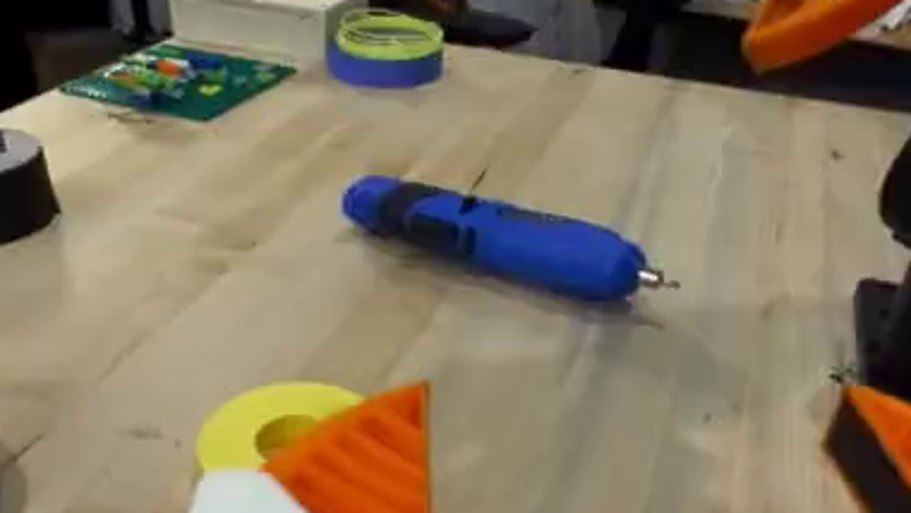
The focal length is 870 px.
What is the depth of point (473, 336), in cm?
50.9
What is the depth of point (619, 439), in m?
0.439
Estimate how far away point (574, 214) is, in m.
0.644
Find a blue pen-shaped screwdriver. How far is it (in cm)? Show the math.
Position in the image: (492, 238)
Edges: (344, 196), (677, 287)
Apparent span = √((677 - 344)² + (287 - 196)²) = 345 px
Actual span ≈ 22.9 cm
Distance = focal length · actual span / apparent span = 870 · 22.9 / 345 = 57.7 cm
